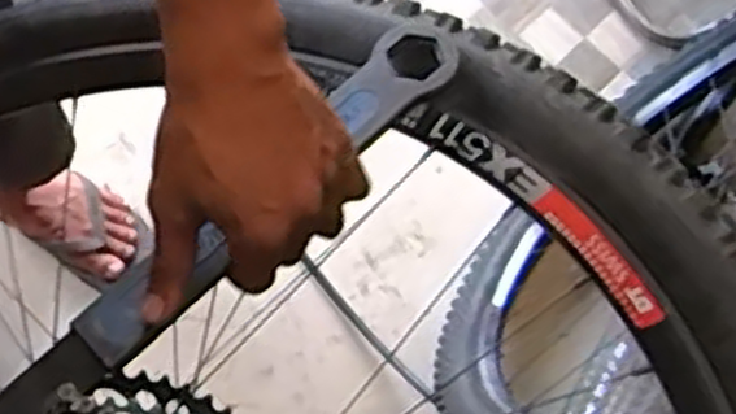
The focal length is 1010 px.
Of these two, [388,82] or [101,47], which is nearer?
[388,82]

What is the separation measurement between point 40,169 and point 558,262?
0.691 m

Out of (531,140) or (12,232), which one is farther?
(12,232)

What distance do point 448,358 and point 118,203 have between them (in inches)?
18.27

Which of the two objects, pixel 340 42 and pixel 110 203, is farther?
pixel 110 203

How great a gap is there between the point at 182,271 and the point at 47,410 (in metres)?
0.096

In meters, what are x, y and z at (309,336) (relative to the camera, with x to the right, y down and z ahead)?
(-0.074, 0.165, 1.285)

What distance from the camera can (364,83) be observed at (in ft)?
1.872

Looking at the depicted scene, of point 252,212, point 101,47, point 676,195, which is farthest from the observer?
point 101,47

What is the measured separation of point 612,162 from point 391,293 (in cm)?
77.8

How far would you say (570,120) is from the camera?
565 millimetres

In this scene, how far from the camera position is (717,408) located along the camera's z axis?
506 millimetres

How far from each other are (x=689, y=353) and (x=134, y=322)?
280 mm

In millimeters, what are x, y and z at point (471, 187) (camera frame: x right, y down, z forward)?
(133, -25, 1315)

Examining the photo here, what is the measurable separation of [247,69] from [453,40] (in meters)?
0.156

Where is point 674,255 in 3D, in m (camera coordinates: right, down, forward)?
(0.153, 0.024, 0.519)

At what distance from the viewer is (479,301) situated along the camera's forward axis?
118.9 centimetres

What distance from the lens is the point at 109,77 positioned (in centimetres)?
63.5

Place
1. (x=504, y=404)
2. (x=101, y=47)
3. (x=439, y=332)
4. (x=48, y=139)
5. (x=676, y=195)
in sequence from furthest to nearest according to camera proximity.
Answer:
1. (x=439, y=332)
2. (x=504, y=404)
3. (x=48, y=139)
4. (x=101, y=47)
5. (x=676, y=195)

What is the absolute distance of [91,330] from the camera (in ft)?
1.660

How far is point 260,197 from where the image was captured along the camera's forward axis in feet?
1.579

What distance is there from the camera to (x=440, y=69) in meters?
0.570

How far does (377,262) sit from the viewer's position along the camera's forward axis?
1316 mm
